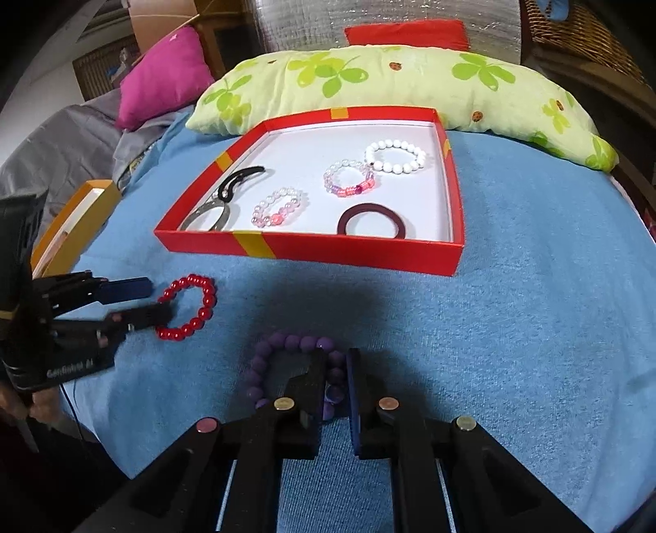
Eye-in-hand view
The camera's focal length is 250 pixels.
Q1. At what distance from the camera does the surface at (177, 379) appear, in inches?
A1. 5.6 inches

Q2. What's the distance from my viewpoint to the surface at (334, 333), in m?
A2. 0.141 metres

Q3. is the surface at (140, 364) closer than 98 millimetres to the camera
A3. no

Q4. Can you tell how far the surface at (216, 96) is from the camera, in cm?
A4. 34.0 centimetres

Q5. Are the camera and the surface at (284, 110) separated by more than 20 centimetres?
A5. yes

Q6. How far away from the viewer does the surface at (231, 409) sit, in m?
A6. 0.125 metres

